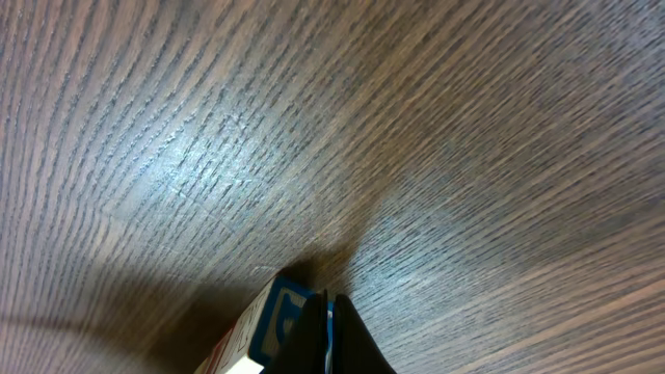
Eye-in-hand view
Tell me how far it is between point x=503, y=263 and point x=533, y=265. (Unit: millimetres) 8
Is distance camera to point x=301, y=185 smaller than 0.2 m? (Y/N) Y
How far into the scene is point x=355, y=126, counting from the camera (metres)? 0.079
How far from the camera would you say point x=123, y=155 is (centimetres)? 9.5
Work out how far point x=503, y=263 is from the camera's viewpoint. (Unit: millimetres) 93
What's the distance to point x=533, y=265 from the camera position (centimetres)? 9.2
